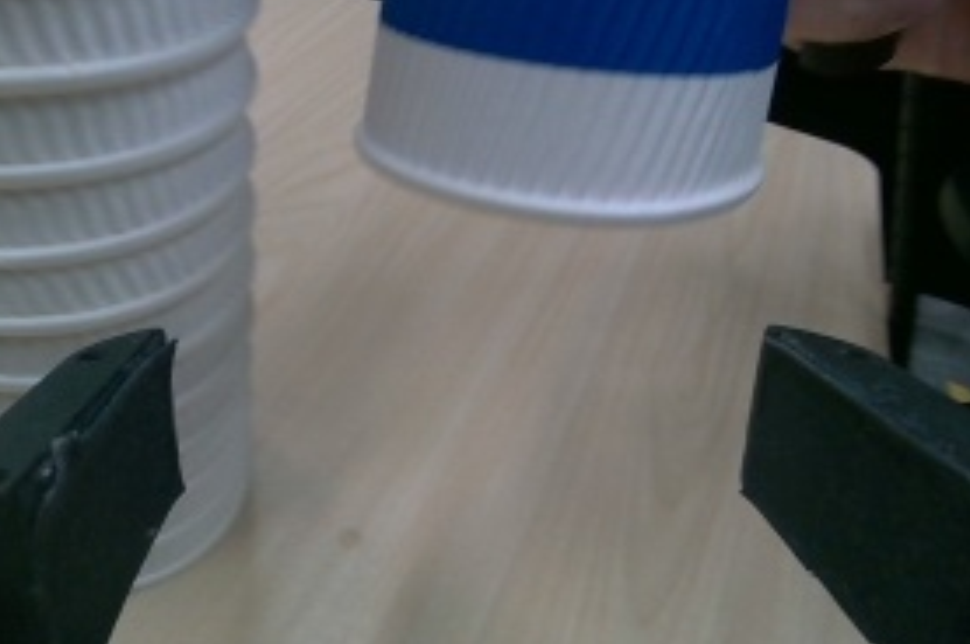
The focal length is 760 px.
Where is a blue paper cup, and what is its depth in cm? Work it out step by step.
Position in the image: (576, 50)
Edges: (376, 63), (775, 63)
Apparent size = 775 - 376 = 399 px
True size ≈ 6.1 cm
Distance = focal length · true size / apparent size = 760 · 6.1 / 399 = 11.6 cm
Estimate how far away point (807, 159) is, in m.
0.45
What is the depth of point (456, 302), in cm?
30.0
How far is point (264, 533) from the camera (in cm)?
21.1
